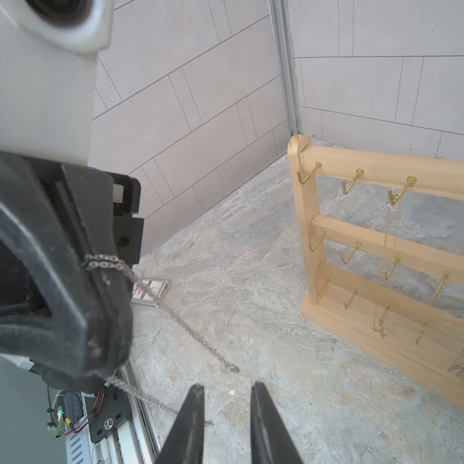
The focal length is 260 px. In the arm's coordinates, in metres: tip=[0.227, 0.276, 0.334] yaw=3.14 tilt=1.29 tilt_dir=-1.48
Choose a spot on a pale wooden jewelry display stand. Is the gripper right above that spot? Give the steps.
Pale wooden jewelry display stand: pixel (429, 248)
Where the gripper would land: below the picture
Offset right in the picture ≈ 0.164 m
Offset up in the picture ≈ 0.150 m
Picture right, in the arm's axes = (cos(yaw), sin(yaw)) = (cos(3.14), sin(3.14)) = (-1.000, 0.002)
Picture up, in the arm's axes = (-sin(yaw), cos(yaw)) = (-0.002, -1.000)
Move = offset right * picture right + offset up * picture up = 0.164 * (-1.000, 0.002) + 0.150 * (-0.002, -1.000) = (-0.164, -0.150) m
Goal = tip + move = (0.227, 0.276) + (-0.164, -0.150) = (0.063, 0.126) m
Length of the move = sqrt((-0.164)^2 + (-0.150)^2) = 0.222 m
Lined up (within 0.02 m)? 0.222 >= 0.02, so no
